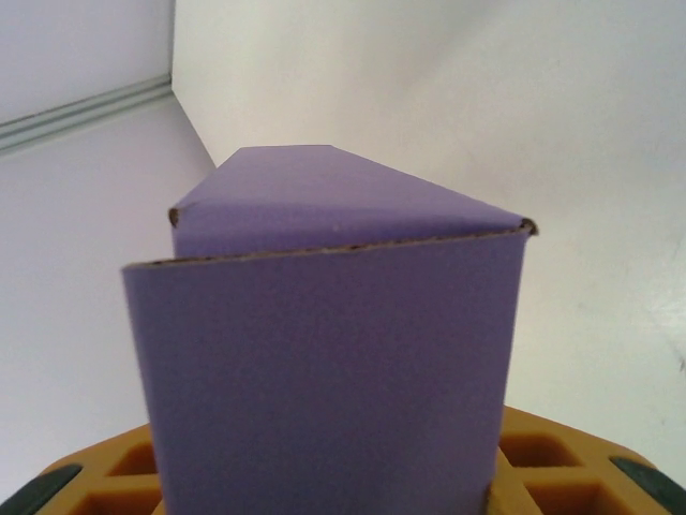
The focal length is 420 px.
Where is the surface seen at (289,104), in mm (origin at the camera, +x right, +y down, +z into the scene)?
(-59, -163, 448)

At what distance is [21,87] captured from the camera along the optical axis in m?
0.60

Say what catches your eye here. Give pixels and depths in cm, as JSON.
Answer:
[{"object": "box", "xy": [332, 354], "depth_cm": 4.8}]

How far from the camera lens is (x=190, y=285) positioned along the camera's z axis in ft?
0.14

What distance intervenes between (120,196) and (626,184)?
727 mm

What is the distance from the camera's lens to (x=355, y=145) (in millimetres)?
386

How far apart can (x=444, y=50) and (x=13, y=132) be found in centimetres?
68.8

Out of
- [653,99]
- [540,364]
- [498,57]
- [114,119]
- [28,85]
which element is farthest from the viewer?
[114,119]

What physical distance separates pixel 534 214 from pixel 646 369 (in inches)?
4.56

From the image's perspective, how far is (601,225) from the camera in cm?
23.3

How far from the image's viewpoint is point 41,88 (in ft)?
2.02

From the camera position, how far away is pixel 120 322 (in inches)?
26.60

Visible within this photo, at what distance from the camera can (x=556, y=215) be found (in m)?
0.25

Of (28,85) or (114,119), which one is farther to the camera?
(114,119)

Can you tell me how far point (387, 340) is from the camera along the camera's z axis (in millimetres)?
49

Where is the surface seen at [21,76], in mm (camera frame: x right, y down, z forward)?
(-452, -252, 581)

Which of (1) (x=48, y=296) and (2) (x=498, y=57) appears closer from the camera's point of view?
(2) (x=498, y=57)

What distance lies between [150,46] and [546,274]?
0.68 m
